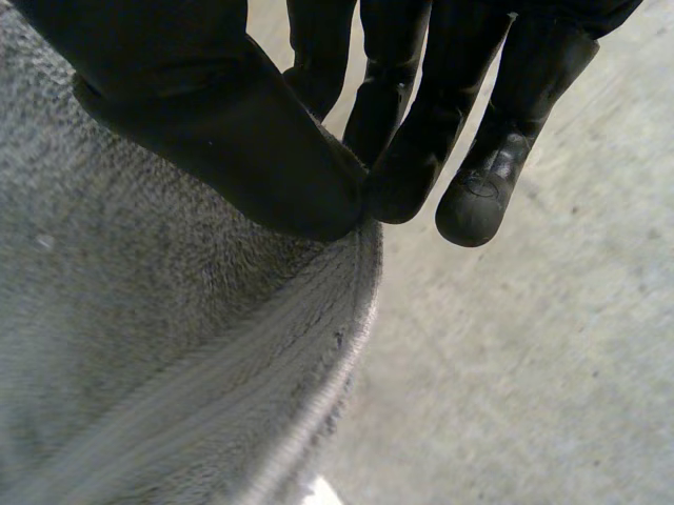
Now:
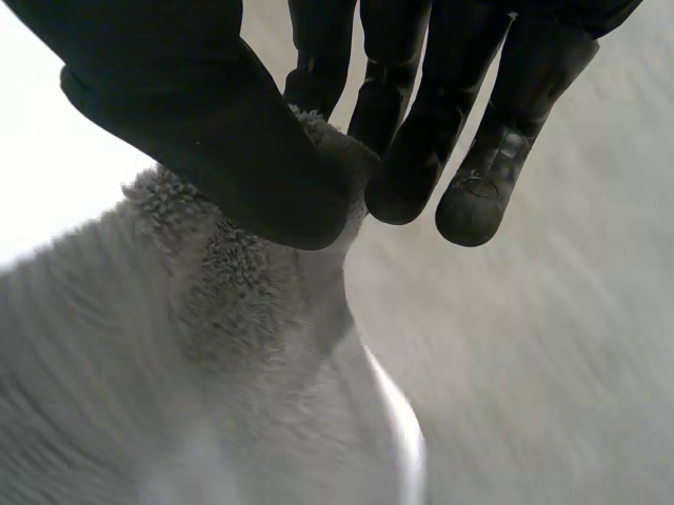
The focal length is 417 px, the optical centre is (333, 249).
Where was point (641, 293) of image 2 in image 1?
[573, 478]
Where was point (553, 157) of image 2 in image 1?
[486, 358]
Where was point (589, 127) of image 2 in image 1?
[512, 337]
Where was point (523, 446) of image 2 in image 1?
out of view
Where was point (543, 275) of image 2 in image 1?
[488, 455]
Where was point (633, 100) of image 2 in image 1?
[543, 319]
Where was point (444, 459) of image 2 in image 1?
out of view
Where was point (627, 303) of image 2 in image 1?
[561, 486]
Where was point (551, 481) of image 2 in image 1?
out of view
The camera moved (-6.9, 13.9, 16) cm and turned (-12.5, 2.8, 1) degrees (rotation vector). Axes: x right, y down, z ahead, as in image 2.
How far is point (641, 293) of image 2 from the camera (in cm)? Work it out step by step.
Match in image 1: (573, 478)
Lens distortion: small
With the camera's turn undone = (573, 478) rotated by (12.5, -2.8, -1) degrees = (531, 363)
Parallax in x = 531 − 641 = -110 px
Pixels from centre = 531 − 333 = 198 px
Depth = (focal length × move right − pixels from centre × move ahead) ÷ parallax = (417 × (-6.9) − 198 × 16) ÷ (-110) = (-2877.3 − 3168) ÷ (-110) = -6045.3 ÷ (-110) = 55.0 cm
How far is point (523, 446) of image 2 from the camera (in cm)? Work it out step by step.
Match in image 1: out of view, so can't triangulate
Depth ≈ 62.3 cm
